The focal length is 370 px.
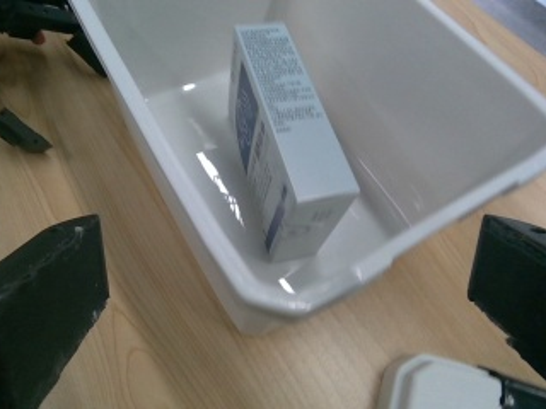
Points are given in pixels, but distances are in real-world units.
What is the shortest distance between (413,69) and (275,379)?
0.215m

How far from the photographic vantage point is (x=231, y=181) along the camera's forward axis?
0.952 ft

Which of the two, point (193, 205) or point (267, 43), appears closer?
point (193, 205)

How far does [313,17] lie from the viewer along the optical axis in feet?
0.979

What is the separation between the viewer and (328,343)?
0.244 m

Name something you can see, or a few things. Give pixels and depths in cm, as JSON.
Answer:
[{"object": "bin", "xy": [490, 103], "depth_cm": 21.0}]

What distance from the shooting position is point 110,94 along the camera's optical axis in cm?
31.6

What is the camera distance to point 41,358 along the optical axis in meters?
0.061

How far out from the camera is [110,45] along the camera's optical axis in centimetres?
18.8

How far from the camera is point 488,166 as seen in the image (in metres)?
0.219

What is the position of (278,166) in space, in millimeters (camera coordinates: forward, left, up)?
(204, -3, 21)

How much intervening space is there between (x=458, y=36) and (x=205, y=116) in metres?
0.192

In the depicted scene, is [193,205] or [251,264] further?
[251,264]

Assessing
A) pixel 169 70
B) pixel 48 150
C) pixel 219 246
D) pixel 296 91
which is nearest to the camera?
pixel 219 246

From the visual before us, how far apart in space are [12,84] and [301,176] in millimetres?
280

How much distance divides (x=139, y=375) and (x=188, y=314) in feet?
0.150

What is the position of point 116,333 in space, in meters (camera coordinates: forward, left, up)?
(0.228, 0.098, -0.081)

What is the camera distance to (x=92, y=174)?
0.910 ft
